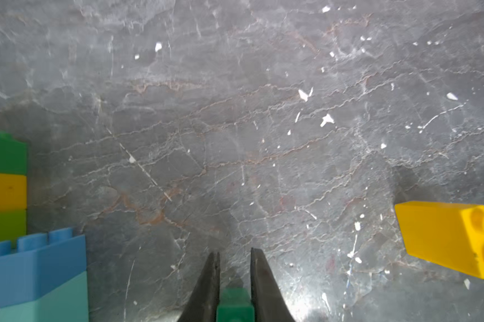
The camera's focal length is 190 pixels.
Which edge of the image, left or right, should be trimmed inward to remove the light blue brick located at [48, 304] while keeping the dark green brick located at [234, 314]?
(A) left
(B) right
(A)
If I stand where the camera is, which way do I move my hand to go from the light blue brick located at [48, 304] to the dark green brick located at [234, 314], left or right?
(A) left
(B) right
(B)
